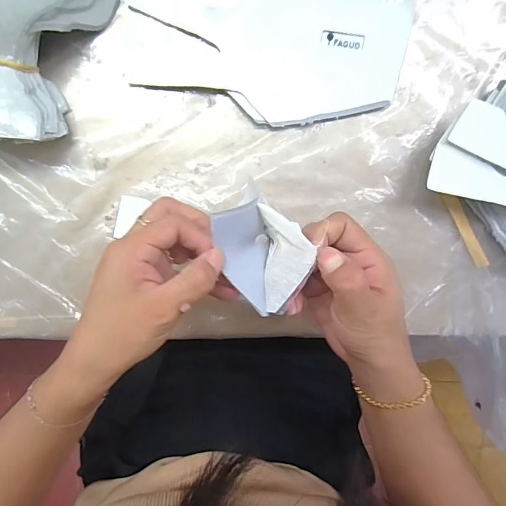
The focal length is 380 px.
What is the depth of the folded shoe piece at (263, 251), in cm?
24.7
